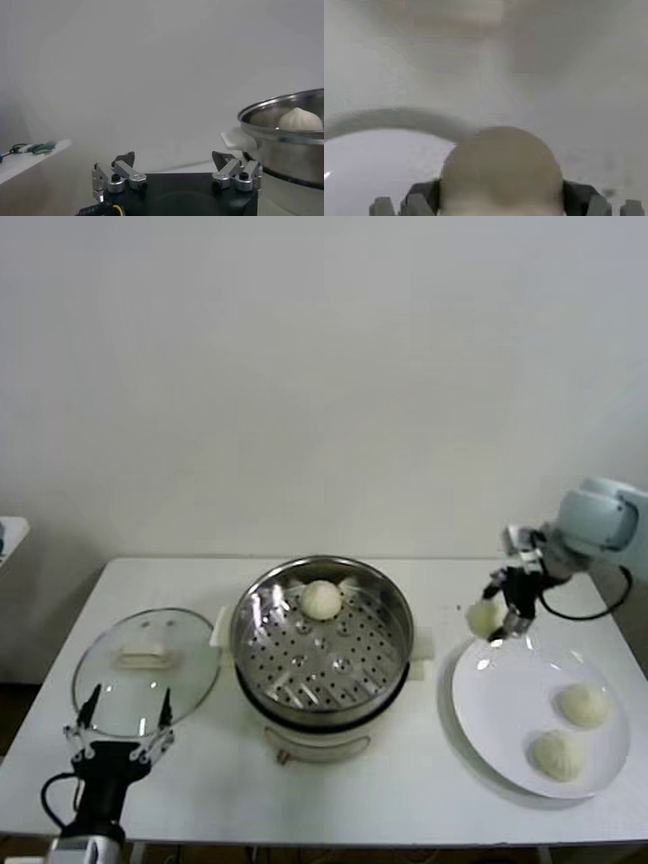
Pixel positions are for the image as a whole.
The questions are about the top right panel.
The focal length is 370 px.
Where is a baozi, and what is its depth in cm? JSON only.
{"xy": [499, 176], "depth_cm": 22.0}
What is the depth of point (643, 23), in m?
0.454
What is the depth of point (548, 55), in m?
0.431
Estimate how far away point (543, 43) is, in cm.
43.3
